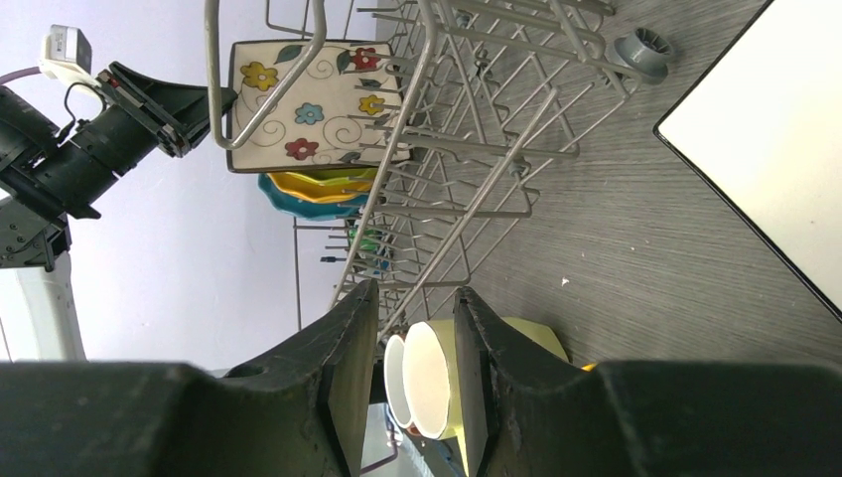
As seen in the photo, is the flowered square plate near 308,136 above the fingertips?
Yes
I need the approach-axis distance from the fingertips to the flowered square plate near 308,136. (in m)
Approximately 0.355 m
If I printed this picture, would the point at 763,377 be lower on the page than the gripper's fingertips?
Yes
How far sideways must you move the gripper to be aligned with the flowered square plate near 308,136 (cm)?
14.1 cm to the left
